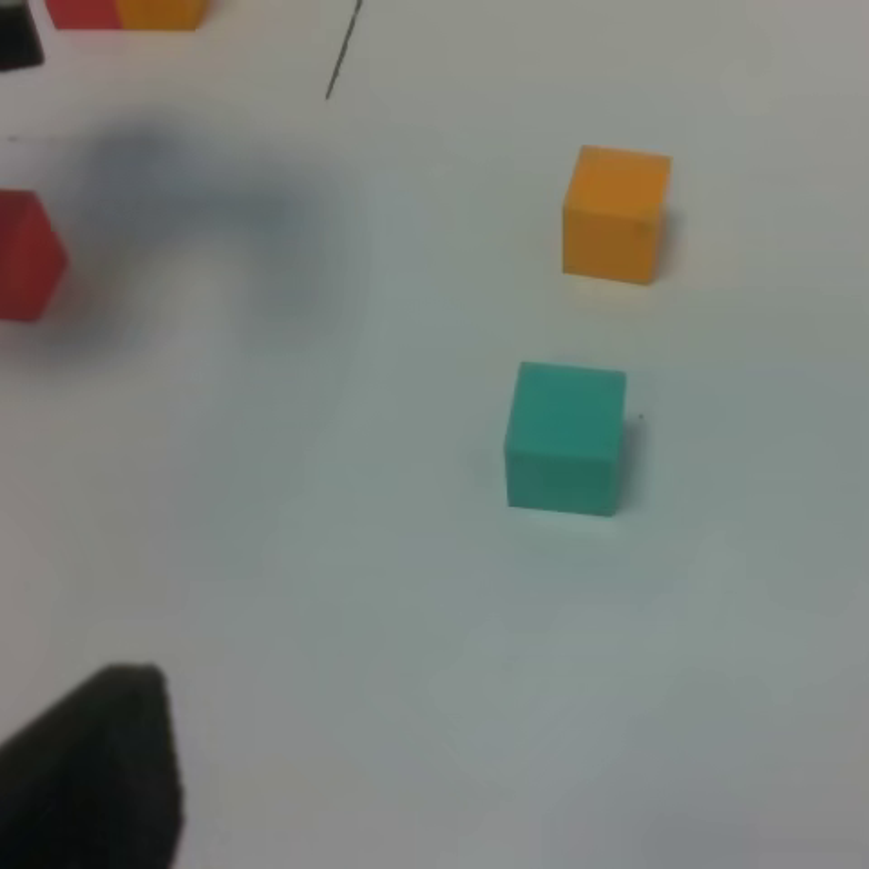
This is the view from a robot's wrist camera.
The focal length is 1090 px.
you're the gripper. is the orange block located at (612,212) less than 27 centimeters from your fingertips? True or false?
false

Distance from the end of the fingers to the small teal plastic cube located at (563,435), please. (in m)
approximately 0.271 meters

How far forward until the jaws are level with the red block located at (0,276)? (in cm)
approximately 35.2 centimeters

